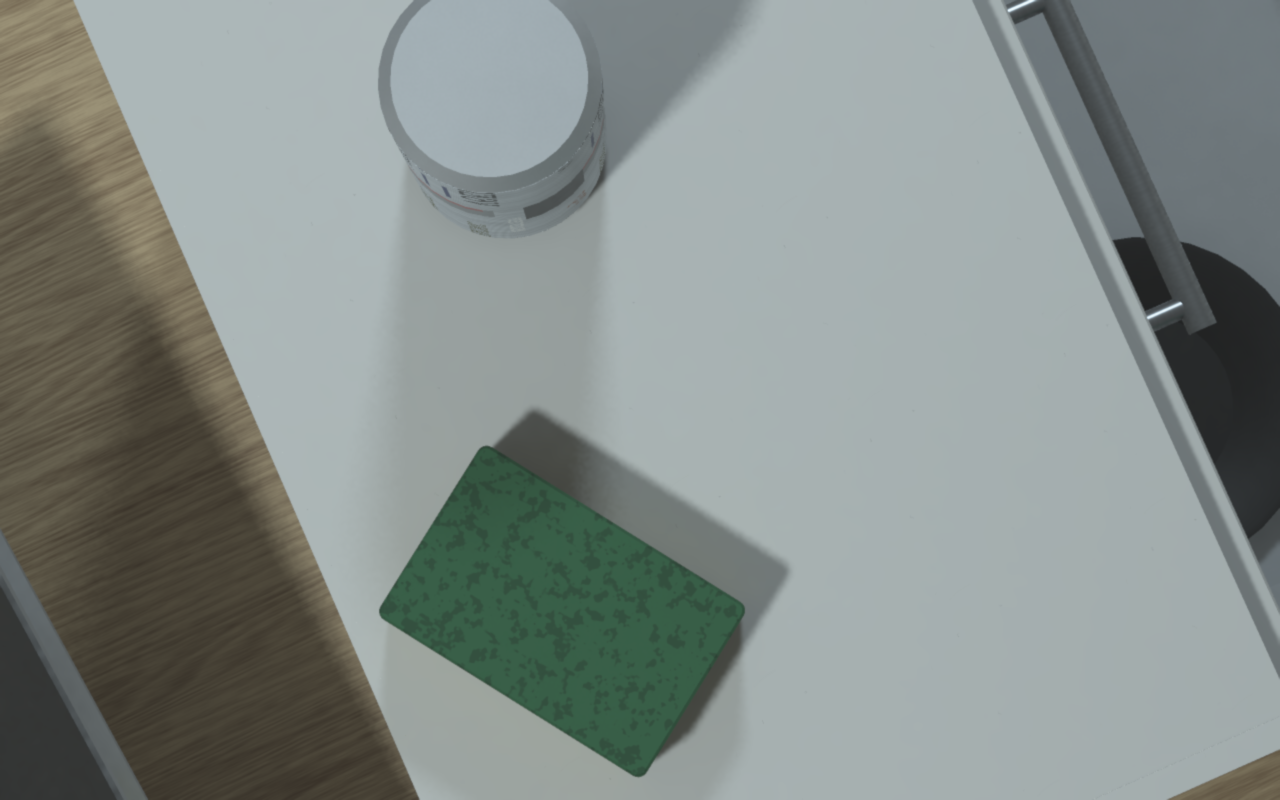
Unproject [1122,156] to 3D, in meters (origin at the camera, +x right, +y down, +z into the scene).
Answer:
(0.173, -0.087, 1.089)

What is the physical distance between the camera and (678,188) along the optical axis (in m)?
1.010

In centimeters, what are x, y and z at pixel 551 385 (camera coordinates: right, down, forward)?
(-2.9, -0.5, 100.5)

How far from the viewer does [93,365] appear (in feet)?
4.365

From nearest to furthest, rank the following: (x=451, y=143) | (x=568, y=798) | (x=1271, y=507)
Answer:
(x=451, y=143)
(x=568, y=798)
(x=1271, y=507)

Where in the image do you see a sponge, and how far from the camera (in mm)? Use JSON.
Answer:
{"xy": [562, 611], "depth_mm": 963}

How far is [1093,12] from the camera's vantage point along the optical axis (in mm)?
1327

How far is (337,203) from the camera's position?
100.9 centimetres

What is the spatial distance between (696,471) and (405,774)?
0.365 m

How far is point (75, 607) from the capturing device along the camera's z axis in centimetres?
132.3

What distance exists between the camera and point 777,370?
39.59 inches

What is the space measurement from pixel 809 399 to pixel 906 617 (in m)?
0.079

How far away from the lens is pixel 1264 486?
130.0cm

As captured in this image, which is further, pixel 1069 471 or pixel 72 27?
pixel 72 27

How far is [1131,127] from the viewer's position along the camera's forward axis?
1324 millimetres

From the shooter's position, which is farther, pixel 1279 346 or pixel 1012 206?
pixel 1279 346

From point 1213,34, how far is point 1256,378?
153 mm

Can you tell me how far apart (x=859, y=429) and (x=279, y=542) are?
1.307 ft
